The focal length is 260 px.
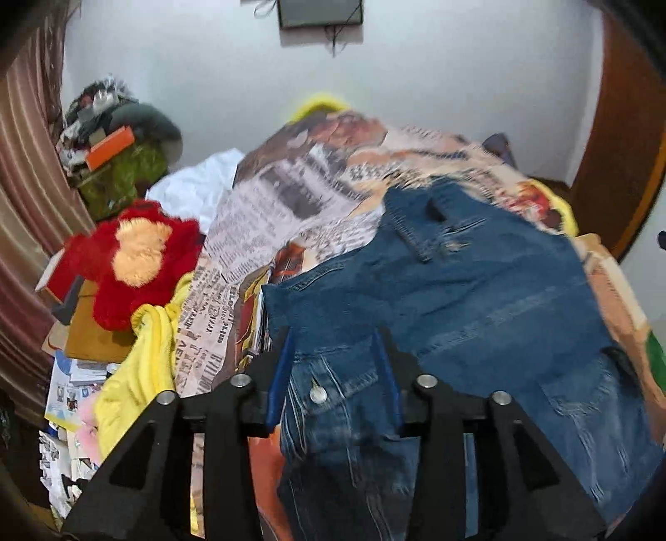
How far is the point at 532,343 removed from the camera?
0.739ft

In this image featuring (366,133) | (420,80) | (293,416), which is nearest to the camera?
(293,416)

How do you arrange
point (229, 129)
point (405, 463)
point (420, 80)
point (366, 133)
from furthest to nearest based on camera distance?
1. point (229, 129)
2. point (420, 80)
3. point (366, 133)
4. point (405, 463)

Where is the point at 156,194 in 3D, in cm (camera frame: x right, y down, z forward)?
(-53.9, -22.2, 62.1)

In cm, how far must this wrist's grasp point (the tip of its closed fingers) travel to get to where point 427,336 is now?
16.1

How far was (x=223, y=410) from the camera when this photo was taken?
0.062 metres

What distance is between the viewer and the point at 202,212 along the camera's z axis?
534 millimetres

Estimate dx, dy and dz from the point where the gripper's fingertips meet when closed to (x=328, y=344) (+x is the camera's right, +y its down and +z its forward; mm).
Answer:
(-5, 48, 136)

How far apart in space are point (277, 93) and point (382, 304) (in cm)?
134.5

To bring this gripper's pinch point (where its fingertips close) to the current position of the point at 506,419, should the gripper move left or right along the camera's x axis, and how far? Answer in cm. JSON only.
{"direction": "right", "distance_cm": 5.2}

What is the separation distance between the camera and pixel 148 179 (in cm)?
110.1

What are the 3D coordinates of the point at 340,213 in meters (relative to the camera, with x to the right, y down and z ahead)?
(0.013, -0.097, 0.453)

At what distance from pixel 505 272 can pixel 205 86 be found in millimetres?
1566

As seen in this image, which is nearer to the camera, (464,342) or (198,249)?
(464,342)

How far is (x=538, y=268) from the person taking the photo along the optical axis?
24.7 centimetres

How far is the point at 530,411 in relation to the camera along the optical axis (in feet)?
0.562

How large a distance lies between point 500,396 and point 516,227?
1.071ft

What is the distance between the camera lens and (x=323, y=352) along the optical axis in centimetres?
26.1

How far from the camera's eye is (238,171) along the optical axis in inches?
22.14

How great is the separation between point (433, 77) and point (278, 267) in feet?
4.674

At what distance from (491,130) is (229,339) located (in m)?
1.822

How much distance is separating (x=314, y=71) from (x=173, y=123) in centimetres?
87.6

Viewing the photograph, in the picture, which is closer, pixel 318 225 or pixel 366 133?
pixel 318 225

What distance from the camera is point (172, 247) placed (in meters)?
0.419

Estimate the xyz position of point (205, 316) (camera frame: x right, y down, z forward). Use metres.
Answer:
(-0.173, 0.066, 0.310)

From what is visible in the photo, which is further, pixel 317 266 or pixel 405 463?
pixel 317 266

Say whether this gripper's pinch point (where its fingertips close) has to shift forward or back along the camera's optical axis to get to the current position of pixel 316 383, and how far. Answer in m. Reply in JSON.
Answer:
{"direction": "forward", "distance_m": 0.108}
